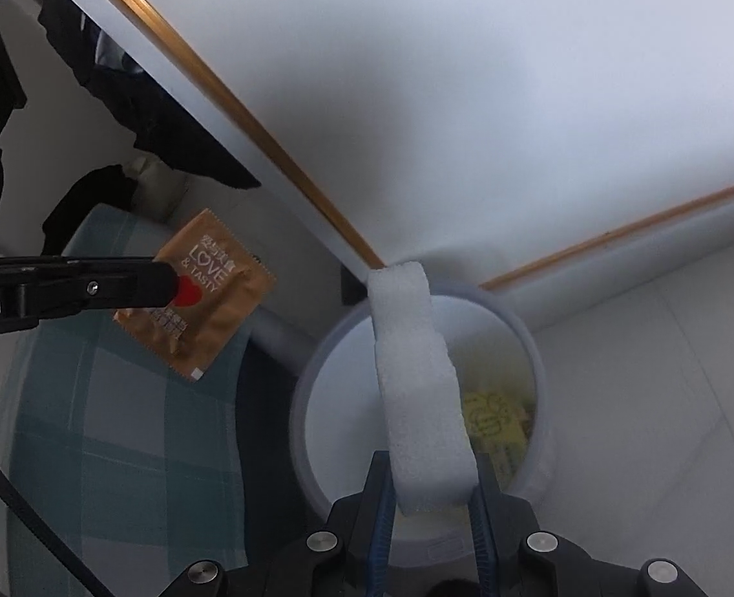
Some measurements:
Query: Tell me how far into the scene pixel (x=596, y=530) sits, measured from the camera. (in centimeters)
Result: about 31.5 centimeters
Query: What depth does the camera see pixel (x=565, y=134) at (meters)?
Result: about 0.252 meters
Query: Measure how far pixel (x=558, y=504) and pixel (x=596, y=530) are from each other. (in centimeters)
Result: about 5.4 centimeters
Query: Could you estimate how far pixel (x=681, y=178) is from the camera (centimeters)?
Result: about 28.1 centimeters
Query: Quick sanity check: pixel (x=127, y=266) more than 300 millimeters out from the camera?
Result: no
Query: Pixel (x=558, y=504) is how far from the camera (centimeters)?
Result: about 35.3 centimeters
